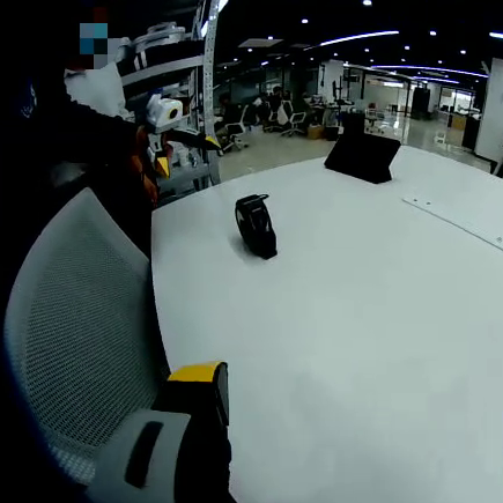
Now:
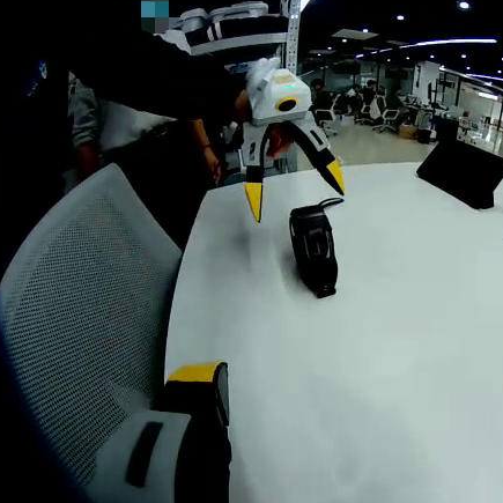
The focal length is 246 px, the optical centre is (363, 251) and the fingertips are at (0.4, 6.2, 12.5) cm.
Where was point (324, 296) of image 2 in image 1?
[269, 258]
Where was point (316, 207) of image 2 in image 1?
[253, 196]
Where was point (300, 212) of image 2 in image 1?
[243, 200]
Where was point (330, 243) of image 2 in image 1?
[268, 218]
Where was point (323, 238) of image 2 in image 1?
[263, 214]
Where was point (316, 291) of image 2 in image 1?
[262, 256]
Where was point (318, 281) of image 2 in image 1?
[263, 249]
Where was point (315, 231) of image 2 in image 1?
[256, 210]
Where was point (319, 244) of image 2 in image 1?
[261, 219]
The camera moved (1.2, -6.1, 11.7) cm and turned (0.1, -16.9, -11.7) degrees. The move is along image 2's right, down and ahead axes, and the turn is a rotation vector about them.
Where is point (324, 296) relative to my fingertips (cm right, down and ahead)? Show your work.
Match in image 1: (269, 258)
Lens distortion: small
With the camera's turn undone = (269, 258) rotated by (-0.1, 16.9, 11.7) degrees = (346, 247)
Disparity in y = 247 - 296 = -49 px
Pixels from centre = 247 - 251 = -4 px
Depth = (focal length · move down - pixels from centre · move ahead) / disparity = (246 · (-6.1) - (-4) · 11.7) / (-49) = (-1500.6 - (-46.8)) / (-49) = -1453.8 / (-49) = 29.7 cm
Right of the camera = (x - centre x) · depth / focal length = (324 - 363) · 29.7 / 246 = -4.7 cm
Down from the camera = (y - centre y) · depth / focal length = (296 - 251) · 29.7 / 246 = 5.4 cm
Offset = (right, down, depth) - fingertips = (-4.7, 5.4, 29.7) - (0.4, 6.2, 12.5) = (-5.1, -0.8, 17.2) cm
Between the fingers? no
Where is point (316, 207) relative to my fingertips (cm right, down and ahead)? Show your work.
Match in image 1: (253, 196)
Lens distortion: too large to triangulate
Estimated depth ≈ 29.5 cm
Right of the camera ≈ -5.8 cm
Down from the camera ≈ -5.4 cm
Offset = (right, down, depth) - fingertips = (-5.8, -5.4, 29.5) - (0.4, 6.2, 12.5) = (-6.2, -11.6, 17.0) cm
Between the fingers? no
